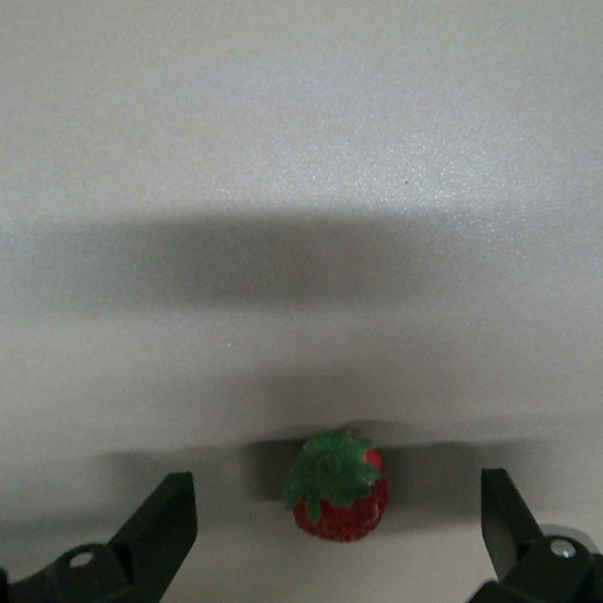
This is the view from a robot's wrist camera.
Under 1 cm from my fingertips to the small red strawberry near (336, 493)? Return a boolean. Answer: false
